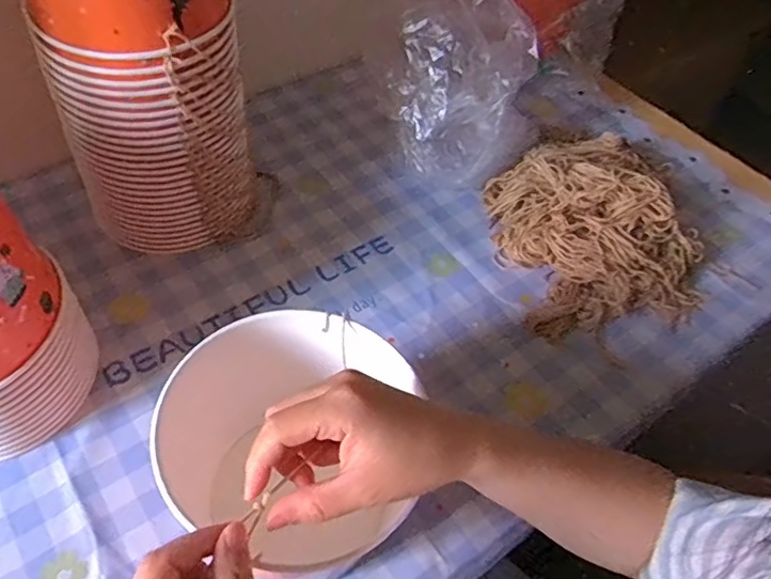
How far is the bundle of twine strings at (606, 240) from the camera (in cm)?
61.8
